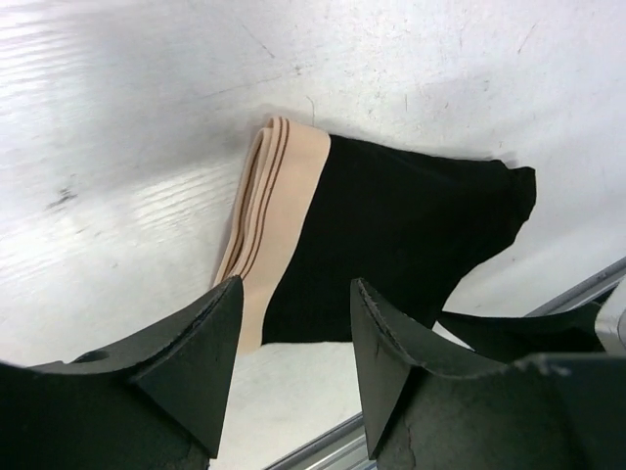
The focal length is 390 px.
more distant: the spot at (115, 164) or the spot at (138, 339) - The spot at (115, 164)
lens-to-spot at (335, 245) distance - 26.9 centimetres
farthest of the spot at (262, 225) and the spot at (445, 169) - The spot at (445, 169)
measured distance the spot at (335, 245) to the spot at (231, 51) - 13.7 centimetres
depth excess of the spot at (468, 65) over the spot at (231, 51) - 6.6 centimetres
